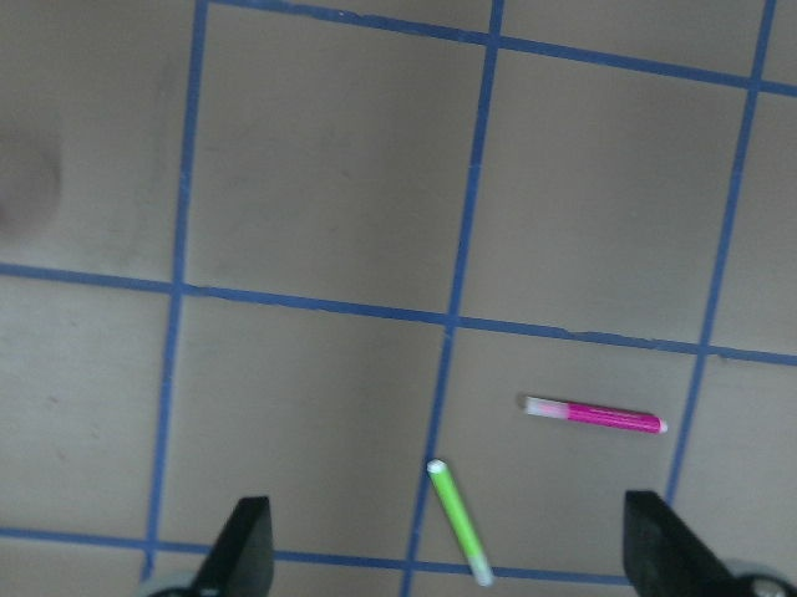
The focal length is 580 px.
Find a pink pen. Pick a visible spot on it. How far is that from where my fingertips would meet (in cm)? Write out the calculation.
Where the fingertips would meet: at (443, 506), depth ≈ 16.0 cm
Pink pen: at (543, 407), depth ≈ 52.8 cm
Ahead = object depth − fingertip depth = 52.8 − 16.0 = 36.8 cm
Right of the fingertips ≈ 11.8 cm
Down from the fingertips ≈ 4.2 cm
Total distance = √(ahead² + right² + down²) = √(36.8² + 11.8² + 4.2²) = 38.9 cm
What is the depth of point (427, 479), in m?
0.538
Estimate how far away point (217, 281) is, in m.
0.495
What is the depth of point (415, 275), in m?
0.508
